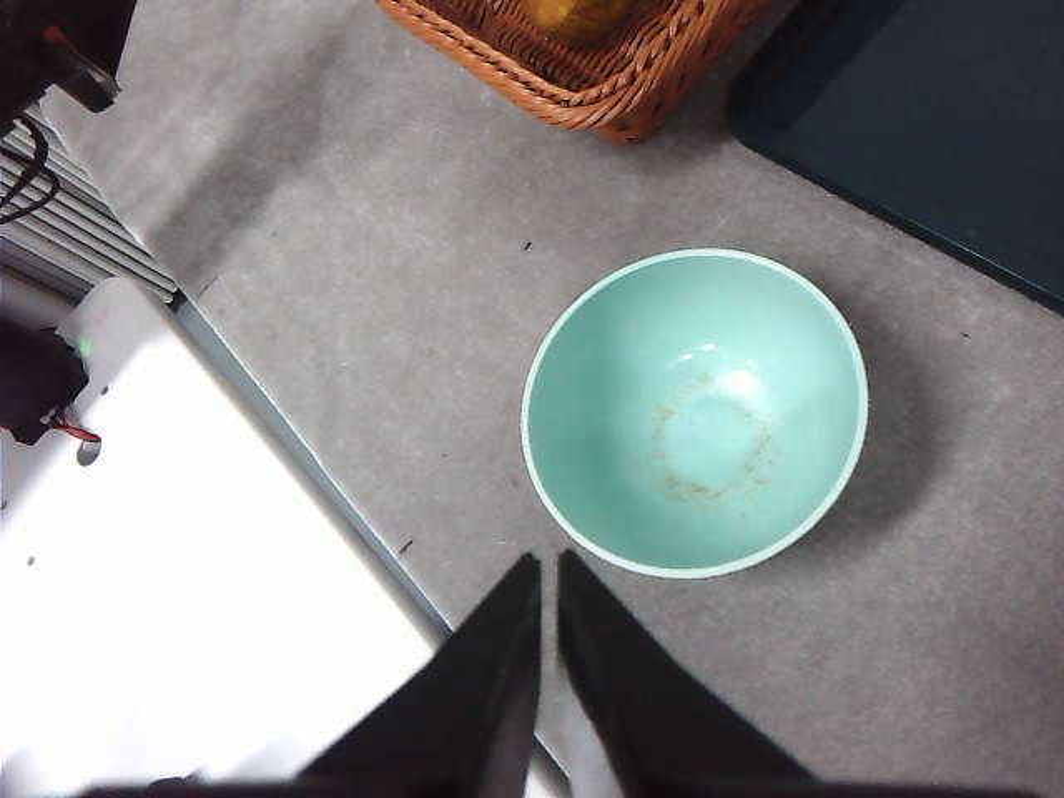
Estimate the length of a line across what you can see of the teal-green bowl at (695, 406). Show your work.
True size ~ 11.5 cm
Opposite edges: (522, 413), (866, 413)
Size in pixels = 866 - 522 = 344 px
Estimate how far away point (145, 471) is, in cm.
41.6
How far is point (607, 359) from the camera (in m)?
0.301
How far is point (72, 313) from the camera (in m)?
0.485
